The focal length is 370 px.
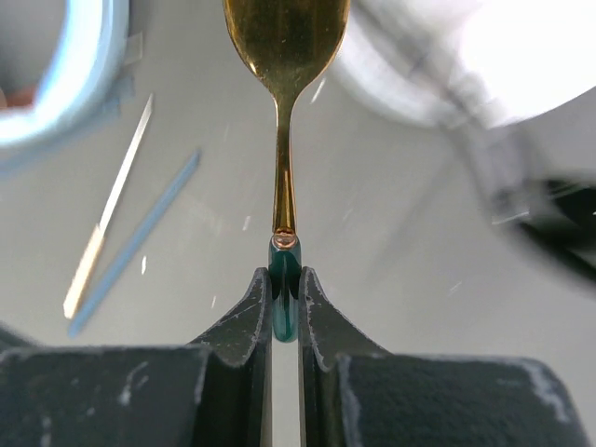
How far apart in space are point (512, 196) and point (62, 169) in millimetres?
335

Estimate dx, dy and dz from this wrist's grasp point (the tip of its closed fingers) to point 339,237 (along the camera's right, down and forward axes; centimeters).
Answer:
(3.5, -1.2, 13.1)

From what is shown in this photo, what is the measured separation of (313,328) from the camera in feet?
0.28

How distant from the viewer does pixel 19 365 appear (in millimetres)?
33

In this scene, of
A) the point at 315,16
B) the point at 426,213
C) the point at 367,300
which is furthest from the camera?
the point at 367,300

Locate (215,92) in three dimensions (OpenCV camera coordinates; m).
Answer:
(-0.057, -0.093, 0.253)

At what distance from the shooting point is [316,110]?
0.26 metres

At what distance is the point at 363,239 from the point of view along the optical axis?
28.0cm

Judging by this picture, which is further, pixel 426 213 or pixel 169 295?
pixel 169 295

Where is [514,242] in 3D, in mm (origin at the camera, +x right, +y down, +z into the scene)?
(166, 12, 278)

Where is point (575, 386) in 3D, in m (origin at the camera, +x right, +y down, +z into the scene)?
(0.241, 0.138, 0.312)

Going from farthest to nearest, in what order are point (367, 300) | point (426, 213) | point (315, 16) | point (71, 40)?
point (367, 300) → point (426, 213) → point (71, 40) → point (315, 16)

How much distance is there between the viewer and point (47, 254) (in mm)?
288

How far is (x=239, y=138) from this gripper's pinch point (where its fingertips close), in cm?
14.5

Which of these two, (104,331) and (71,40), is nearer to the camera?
(71,40)

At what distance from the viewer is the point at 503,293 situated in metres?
0.29

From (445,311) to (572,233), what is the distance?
0.11 m

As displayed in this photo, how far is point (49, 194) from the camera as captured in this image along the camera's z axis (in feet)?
0.90

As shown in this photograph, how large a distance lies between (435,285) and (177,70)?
25.0 centimetres

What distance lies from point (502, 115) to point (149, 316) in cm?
31.1

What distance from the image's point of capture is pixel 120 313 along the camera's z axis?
302 millimetres

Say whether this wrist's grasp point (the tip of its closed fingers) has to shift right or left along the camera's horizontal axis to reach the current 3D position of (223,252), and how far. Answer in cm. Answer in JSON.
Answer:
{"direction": "left", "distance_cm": 5.4}

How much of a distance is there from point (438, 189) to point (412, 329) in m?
0.12

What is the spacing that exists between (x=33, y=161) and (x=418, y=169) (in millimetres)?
284

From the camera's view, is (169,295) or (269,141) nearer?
(269,141)

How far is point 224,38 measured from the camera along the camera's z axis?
24.3 centimetres

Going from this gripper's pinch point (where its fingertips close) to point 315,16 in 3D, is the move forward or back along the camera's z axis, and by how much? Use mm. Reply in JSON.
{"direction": "back", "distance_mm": 38}
